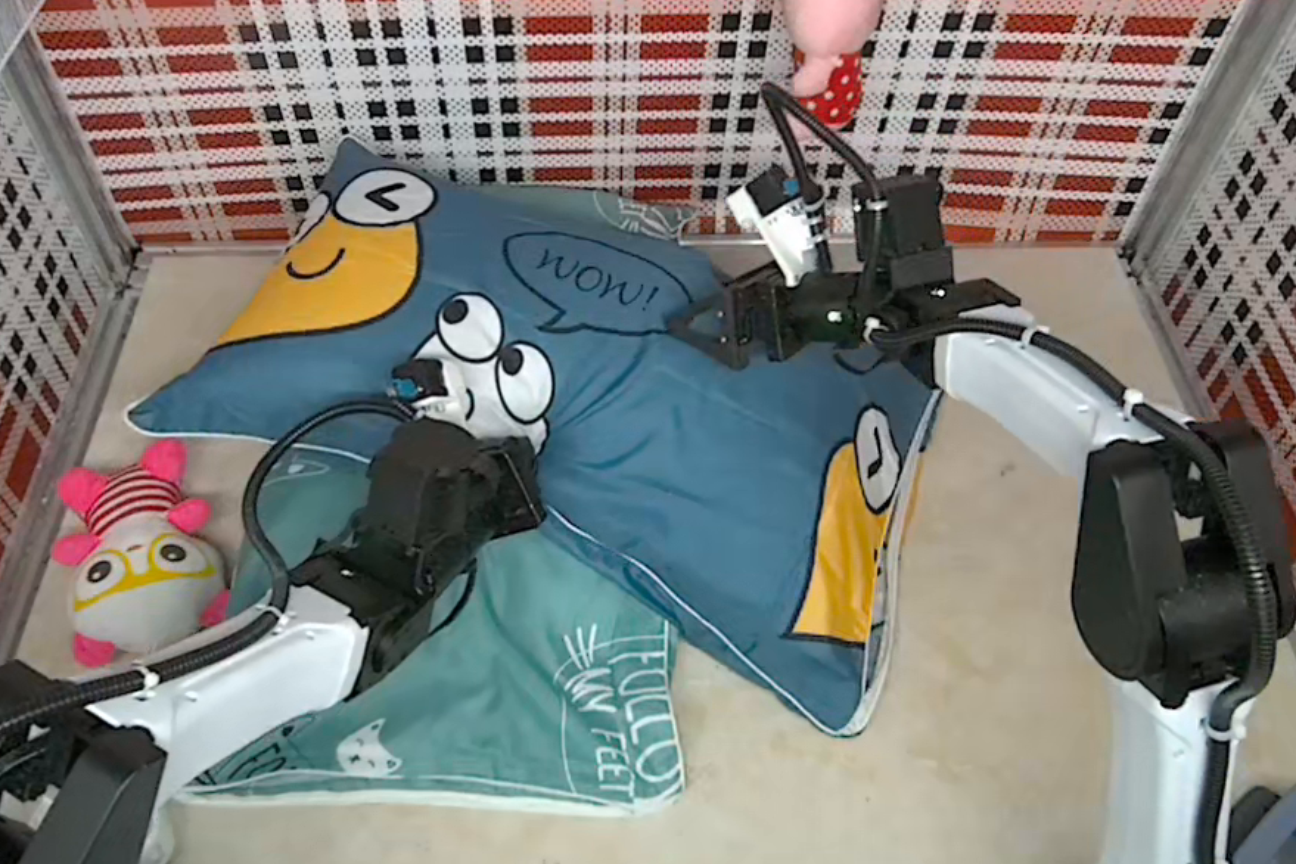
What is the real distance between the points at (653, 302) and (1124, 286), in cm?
61.6
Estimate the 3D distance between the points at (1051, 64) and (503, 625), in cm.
78.3
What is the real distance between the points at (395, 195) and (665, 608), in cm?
43.7
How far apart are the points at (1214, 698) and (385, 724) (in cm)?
59.1
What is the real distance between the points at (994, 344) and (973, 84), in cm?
53.6
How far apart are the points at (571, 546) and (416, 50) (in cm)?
53.2
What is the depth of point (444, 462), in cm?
67.6
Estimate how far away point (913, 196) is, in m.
0.775
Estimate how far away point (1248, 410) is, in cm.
109.3
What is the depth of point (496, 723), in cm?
86.7
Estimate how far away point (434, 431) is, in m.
0.705
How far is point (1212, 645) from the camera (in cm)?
55.5
